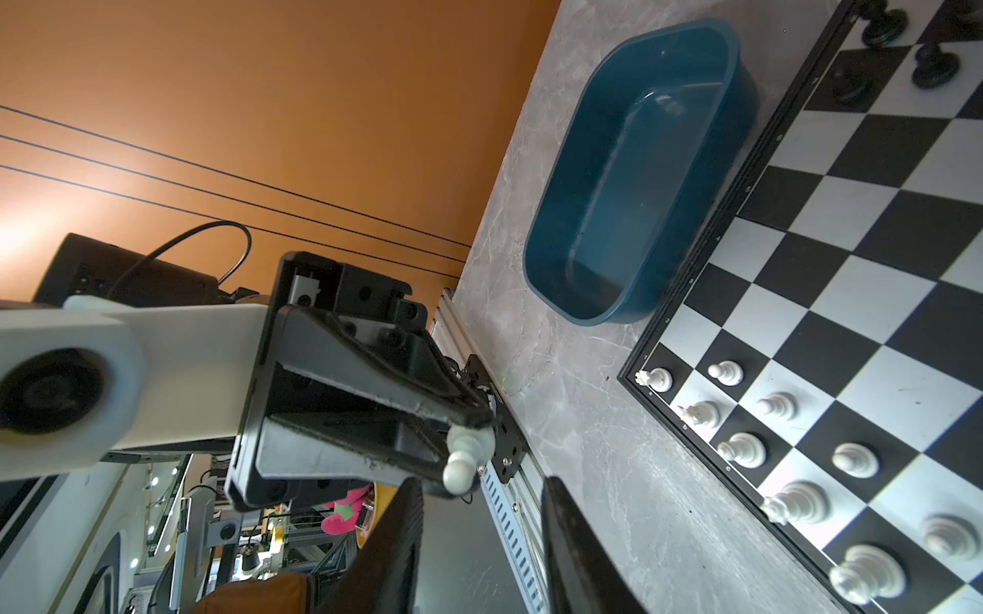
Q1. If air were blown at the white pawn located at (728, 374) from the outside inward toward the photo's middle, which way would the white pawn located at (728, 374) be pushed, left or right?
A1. left

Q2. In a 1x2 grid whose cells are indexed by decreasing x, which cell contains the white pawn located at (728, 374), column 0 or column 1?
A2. column 0

